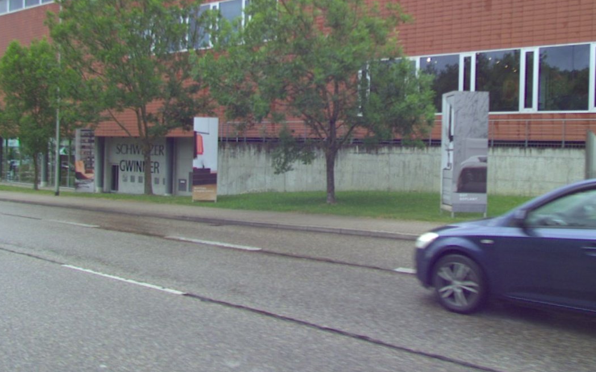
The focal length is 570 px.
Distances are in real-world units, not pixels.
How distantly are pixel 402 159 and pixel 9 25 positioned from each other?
37.5m

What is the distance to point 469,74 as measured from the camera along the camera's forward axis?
2351cm

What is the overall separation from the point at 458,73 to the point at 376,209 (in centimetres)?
1001

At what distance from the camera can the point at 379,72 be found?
53.3 feet

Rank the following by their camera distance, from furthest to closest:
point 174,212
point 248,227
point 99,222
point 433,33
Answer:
point 433,33 > point 174,212 > point 99,222 > point 248,227

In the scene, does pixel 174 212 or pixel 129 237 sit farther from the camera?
pixel 174 212

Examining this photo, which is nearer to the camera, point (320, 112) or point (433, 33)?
point (320, 112)

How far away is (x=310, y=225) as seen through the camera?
45.1 ft

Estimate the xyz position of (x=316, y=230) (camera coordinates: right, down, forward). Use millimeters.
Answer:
(431, 1007, 13513)

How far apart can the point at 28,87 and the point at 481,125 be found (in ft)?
85.8

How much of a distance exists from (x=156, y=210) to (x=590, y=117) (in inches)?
631

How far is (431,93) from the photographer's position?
1659 centimetres

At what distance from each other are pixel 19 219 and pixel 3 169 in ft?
127

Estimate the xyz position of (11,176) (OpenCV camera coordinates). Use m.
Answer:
(-25.83, -0.79, 51.12)

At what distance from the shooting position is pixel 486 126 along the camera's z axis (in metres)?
14.3

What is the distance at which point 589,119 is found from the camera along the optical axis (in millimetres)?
20988

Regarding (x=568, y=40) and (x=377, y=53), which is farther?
(x=568, y=40)

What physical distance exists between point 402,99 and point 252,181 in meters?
13.9

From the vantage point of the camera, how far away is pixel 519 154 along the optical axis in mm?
20837

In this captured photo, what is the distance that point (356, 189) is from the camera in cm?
2491

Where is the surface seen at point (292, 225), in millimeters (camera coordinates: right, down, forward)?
(-140, 942, 14153)

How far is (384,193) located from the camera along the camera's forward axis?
21.7 m

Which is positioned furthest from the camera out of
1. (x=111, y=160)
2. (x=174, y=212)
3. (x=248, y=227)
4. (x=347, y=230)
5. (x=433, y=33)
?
(x=111, y=160)
